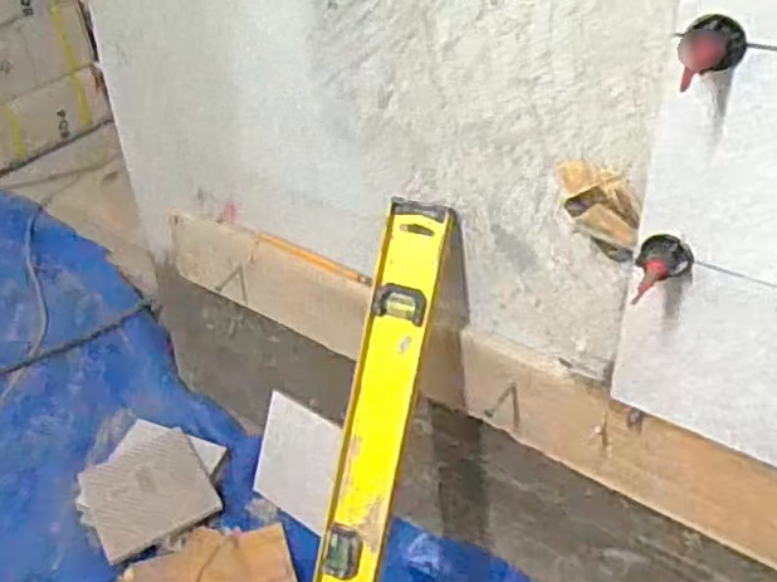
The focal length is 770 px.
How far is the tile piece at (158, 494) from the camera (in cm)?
100.5
